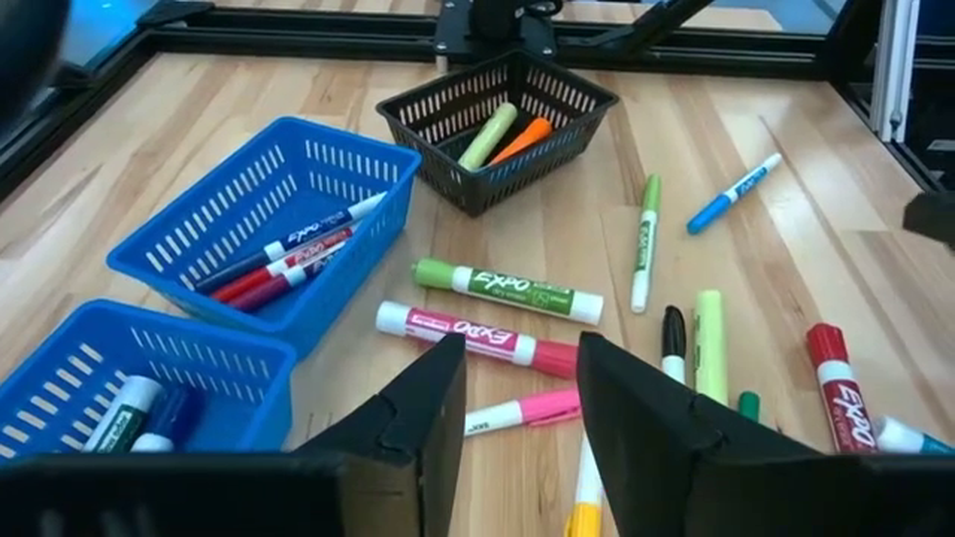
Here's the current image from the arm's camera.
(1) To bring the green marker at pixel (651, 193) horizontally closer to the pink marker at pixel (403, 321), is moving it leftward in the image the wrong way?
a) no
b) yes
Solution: a
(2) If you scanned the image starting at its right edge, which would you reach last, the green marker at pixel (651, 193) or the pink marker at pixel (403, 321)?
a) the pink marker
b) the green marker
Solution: a
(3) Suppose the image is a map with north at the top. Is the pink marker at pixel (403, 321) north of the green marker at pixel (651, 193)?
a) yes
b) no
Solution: b
